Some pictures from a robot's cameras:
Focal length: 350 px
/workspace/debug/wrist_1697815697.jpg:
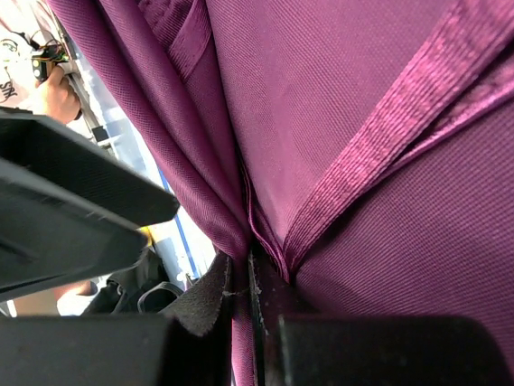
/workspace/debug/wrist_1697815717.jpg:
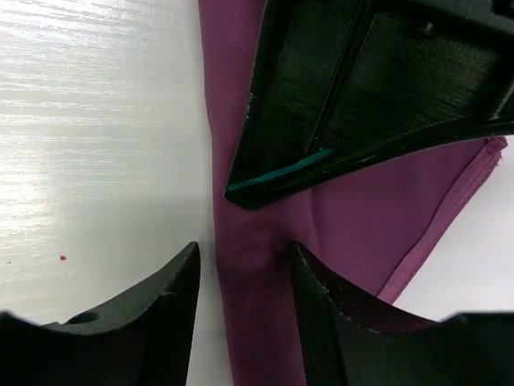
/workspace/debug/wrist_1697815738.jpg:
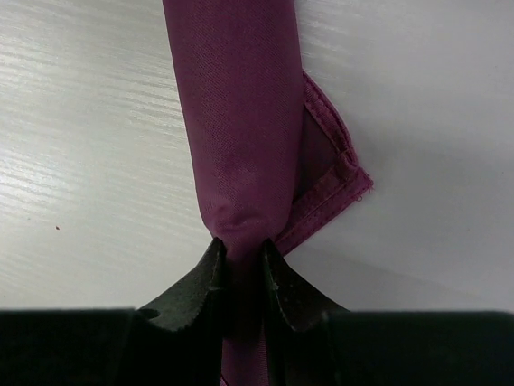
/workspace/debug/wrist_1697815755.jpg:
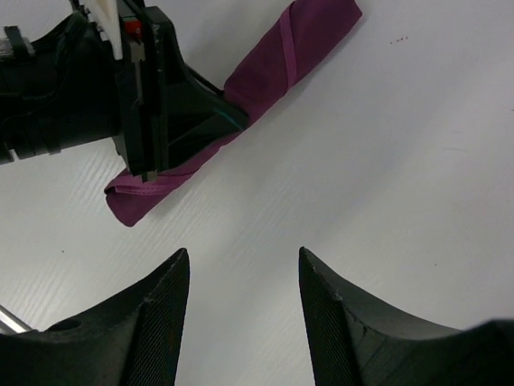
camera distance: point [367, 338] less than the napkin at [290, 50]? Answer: yes
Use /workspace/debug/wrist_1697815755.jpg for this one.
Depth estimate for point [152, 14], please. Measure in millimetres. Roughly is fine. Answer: 173 mm
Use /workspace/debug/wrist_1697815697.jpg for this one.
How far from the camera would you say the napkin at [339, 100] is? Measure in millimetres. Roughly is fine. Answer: 88 mm
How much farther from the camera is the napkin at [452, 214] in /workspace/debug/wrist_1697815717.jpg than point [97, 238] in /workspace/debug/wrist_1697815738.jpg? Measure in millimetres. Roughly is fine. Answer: 33 mm
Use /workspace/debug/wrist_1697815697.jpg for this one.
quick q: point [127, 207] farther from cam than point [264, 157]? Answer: yes
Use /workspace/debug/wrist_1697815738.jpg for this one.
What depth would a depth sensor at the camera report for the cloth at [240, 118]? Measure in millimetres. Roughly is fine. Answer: 112 mm
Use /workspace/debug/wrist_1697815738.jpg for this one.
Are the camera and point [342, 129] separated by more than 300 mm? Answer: no
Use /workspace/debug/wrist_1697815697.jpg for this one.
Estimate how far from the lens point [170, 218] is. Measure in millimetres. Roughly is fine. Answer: 176 mm
